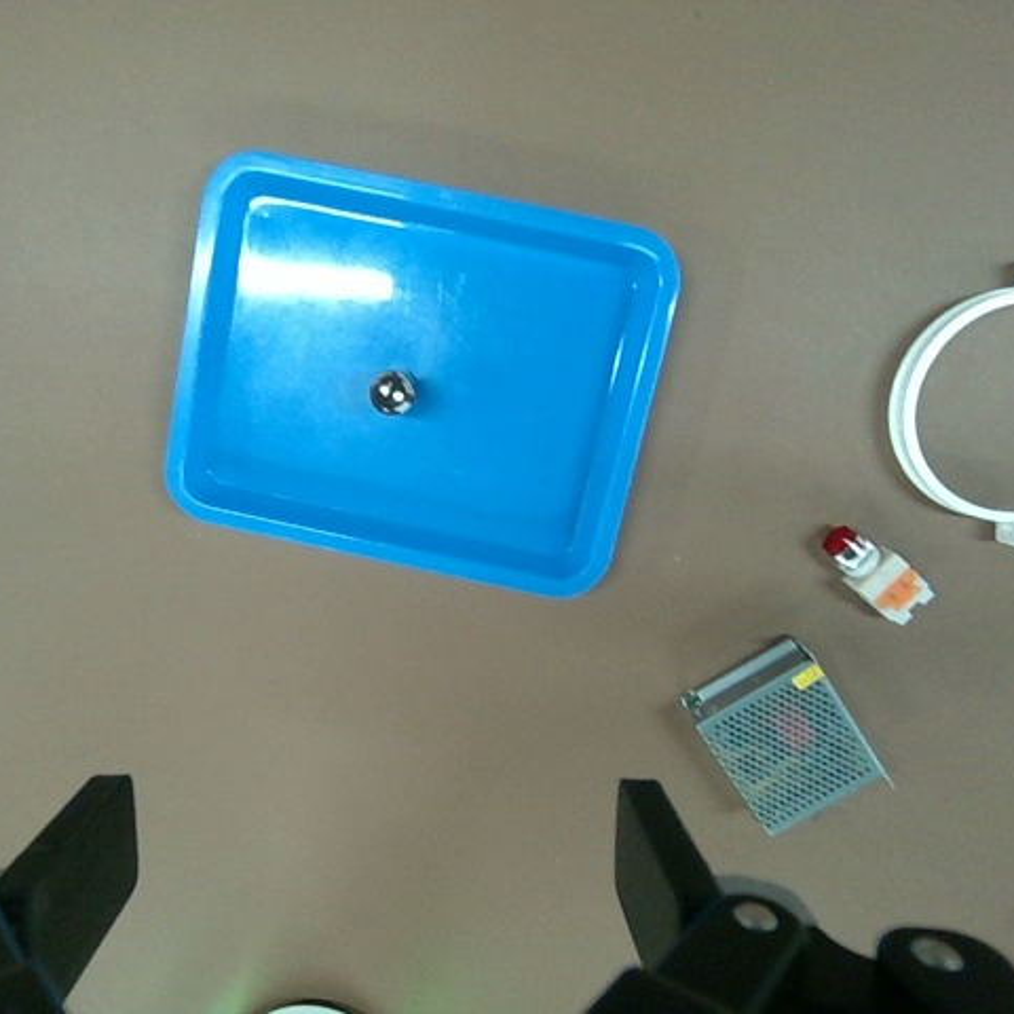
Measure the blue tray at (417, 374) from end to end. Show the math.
True span ~ 33.6 cm
Edges: (186, 327), (645, 422)
Apparent span = sqrt((645 - 186)**2 + (422 - 327)**2) = 469 px
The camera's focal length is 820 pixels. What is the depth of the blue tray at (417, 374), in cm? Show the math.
Depth = focal length * true span / apparent span = 820 * 33.6 / 469 = 58.7 cm
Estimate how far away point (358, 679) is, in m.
0.657
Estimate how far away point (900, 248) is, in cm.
57.2
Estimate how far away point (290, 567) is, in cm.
64.3
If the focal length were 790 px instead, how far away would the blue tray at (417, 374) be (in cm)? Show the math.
Depth = focal length * true span / apparent span = 790 * 33.6 / 469 = 56.6 cm
